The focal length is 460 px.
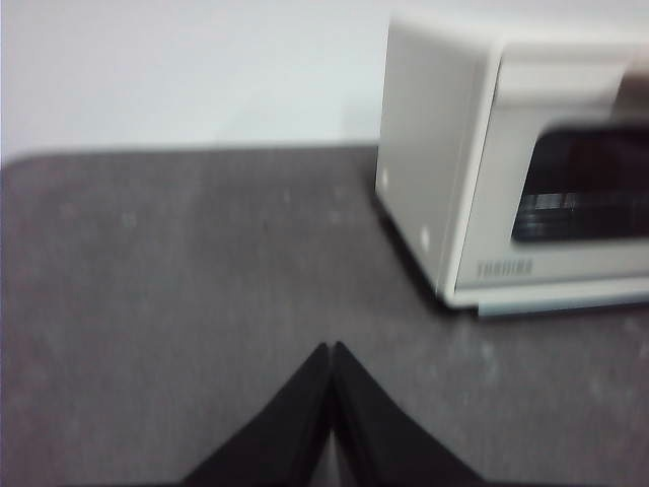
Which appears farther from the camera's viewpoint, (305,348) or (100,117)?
(100,117)

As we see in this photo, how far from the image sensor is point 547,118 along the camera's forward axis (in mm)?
267

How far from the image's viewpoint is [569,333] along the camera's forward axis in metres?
0.348

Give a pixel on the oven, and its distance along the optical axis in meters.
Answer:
(477, 182), 0.283 meters

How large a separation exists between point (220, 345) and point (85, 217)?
0.273 metres

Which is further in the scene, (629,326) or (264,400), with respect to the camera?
(629,326)

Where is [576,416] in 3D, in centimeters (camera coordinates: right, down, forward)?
(14.9, 10.5, 28.2)

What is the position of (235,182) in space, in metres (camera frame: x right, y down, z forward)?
(-0.125, -0.080, 0.596)

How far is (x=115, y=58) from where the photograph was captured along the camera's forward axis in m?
0.639

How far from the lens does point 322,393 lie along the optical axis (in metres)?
0.101

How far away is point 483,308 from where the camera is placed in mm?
340

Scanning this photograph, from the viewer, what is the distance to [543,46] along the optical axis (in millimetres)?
245

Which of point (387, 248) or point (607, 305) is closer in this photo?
point (607, 305)

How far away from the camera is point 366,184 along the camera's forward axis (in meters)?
0.596

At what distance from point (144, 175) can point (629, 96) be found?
0.543 m

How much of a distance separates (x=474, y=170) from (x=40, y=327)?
1.071 feet

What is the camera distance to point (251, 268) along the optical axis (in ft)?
1.379

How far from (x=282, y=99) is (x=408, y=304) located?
444 mm
